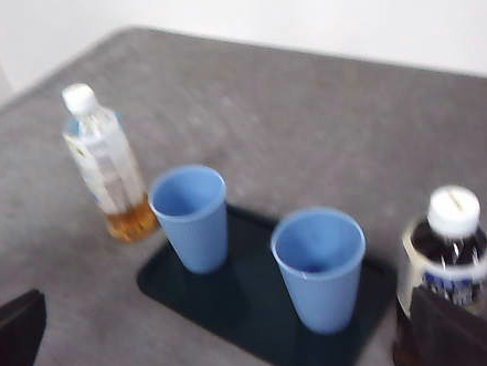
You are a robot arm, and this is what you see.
how far in front of the tool tip is the dark bottle at (442, 273), along the approach
Use a full sentence. -> Along the gripper's pointing direction, the dark bottle at (442, 273) lies ahead of the fingertips by 19.2 cm.
Looking at the image, does the dark bottle at (442, 273) sit to the right of the end effector? (Y/N) -> Y.
